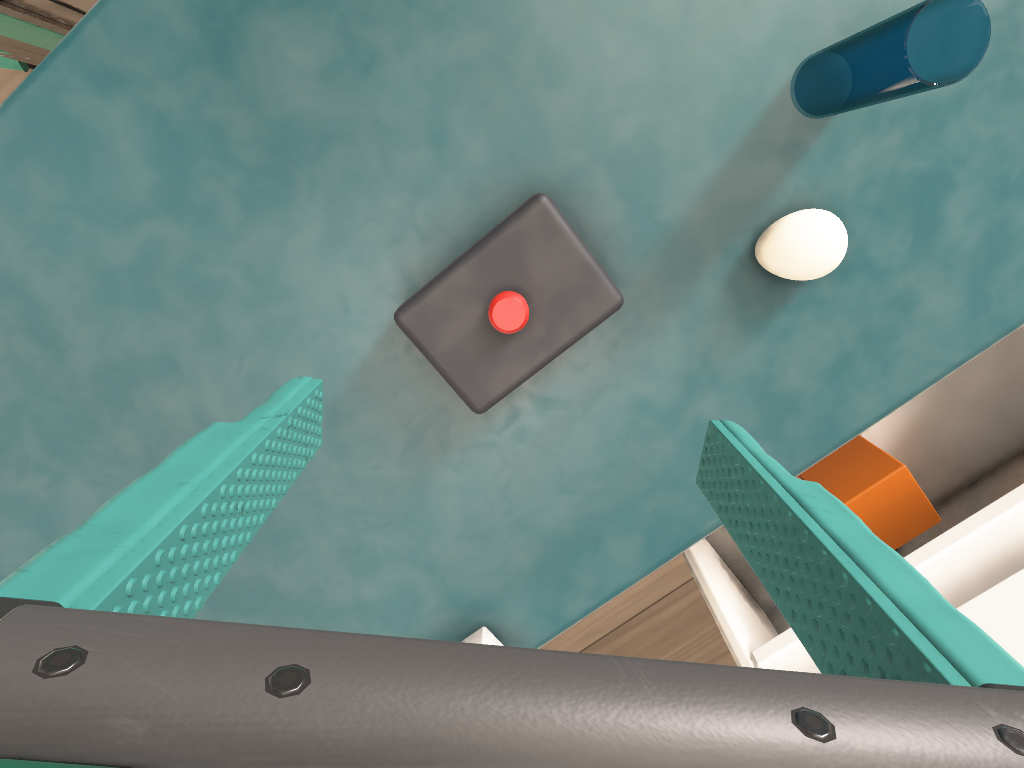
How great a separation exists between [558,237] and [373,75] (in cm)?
17.6

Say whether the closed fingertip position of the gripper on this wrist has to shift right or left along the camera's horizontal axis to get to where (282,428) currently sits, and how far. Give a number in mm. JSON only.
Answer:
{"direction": "left", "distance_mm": 63}

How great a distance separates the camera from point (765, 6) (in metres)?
0.421

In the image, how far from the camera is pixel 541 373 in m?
0.496

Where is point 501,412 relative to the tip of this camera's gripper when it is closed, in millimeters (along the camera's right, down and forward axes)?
(-10, 7, 297)

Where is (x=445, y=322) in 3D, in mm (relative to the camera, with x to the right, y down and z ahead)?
(-47, -43, 432)

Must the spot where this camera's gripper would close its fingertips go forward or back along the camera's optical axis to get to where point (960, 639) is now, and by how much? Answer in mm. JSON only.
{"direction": "back", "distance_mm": 104}

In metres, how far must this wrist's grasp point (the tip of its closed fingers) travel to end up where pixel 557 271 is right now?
0.237

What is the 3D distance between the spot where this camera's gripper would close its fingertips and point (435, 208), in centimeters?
29.6

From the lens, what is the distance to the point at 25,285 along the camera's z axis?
1.546ft

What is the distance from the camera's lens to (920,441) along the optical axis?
86.3 centimetres

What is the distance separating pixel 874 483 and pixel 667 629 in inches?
35.40

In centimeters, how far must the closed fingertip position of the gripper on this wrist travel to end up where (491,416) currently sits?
29.9

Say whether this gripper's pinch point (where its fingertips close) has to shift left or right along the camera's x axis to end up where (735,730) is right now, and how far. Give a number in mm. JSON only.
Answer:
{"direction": "right", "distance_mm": 23}

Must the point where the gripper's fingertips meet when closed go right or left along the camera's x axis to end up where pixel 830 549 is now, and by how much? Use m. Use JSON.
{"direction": "right", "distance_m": 0.067}

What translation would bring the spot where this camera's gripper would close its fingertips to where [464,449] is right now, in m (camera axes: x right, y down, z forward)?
(-0.041, 0.039, 0.306)

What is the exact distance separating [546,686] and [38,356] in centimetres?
56.8

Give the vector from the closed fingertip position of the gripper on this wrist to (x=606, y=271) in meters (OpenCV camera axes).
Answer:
(0.072, -0.103, 0.265)

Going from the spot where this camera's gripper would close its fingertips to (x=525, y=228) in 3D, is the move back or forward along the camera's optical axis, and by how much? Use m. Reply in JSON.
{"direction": "forward", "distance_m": 0.206}

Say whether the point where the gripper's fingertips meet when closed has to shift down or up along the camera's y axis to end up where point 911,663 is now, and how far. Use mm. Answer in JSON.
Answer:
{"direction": "down", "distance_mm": 31}
